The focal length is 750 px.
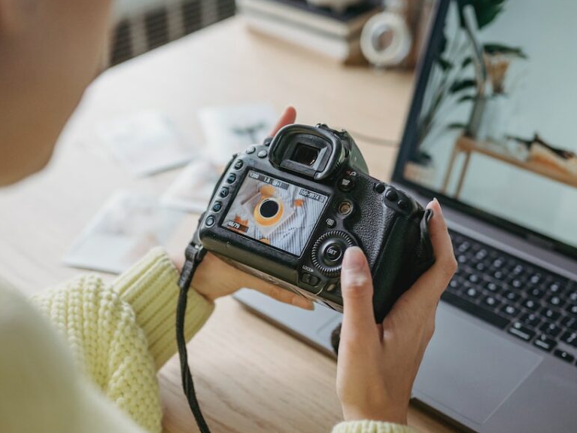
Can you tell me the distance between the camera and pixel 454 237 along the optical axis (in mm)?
811

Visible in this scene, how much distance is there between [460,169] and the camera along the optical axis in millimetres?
843

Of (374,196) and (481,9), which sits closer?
(374,196)

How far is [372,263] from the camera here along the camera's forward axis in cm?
58

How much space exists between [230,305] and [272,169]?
0.19 meters

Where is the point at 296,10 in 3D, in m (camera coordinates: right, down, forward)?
(0.01, -0.35, 1.27)

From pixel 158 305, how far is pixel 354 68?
683 mm

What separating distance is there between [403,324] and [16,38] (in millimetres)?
356

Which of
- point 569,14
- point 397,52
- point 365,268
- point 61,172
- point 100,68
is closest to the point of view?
point 100,68

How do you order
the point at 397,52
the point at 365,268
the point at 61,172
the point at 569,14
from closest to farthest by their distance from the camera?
the point at 365,268, the point at 569,14, the point at 61,172, the point at 397,52

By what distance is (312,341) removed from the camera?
28.1 inches

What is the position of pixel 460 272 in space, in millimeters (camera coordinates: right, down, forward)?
(177, 57, 775)

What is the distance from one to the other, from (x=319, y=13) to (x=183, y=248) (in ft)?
1.87

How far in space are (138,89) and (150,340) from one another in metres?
0.59

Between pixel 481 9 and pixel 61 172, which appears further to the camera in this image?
pixel 61 172

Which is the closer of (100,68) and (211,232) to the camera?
(100,68)

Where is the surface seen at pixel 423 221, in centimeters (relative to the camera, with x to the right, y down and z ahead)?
(11, 0, 60)

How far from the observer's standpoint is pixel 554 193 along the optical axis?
0.79m

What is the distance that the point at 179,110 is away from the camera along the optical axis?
3.71 feet

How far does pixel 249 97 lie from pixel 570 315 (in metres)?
0.62

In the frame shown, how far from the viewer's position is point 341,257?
1.95ft

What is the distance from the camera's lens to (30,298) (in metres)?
0.69

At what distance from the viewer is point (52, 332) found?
0.40m
